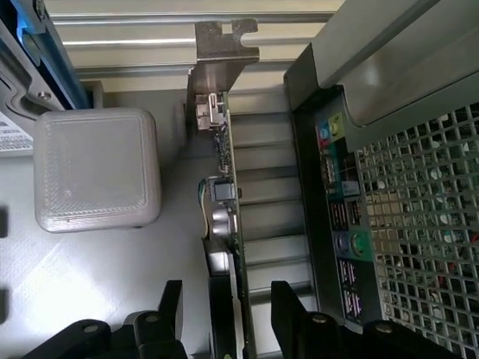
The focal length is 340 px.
Hey, how wide's the grey block?

2.8 centimetres.

Between the gpu at (225, 203) and the grey block at (97, 168), how far is it?

7.5 centimetres.

Which has more distance from the camera: the grey block or the grey tray?

The grey tray.

What's the distance to the computer case from the camera position?

19.9 centimetres.

